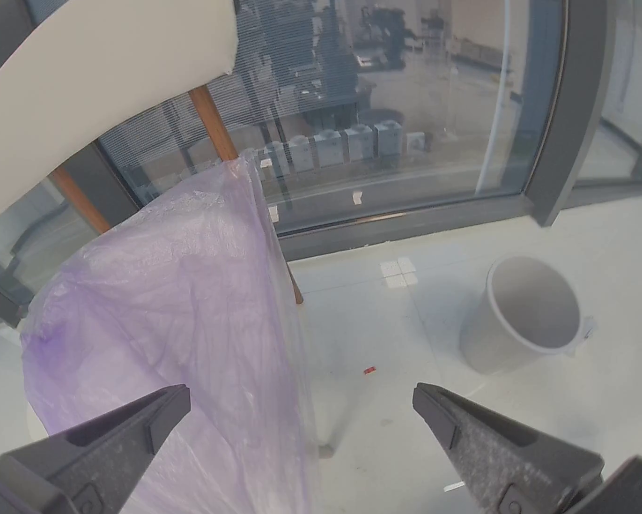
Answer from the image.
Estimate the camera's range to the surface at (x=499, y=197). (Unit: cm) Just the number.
83
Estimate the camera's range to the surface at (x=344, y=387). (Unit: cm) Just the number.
56
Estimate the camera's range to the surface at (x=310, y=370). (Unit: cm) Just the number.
60
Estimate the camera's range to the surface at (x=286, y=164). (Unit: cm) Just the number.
65
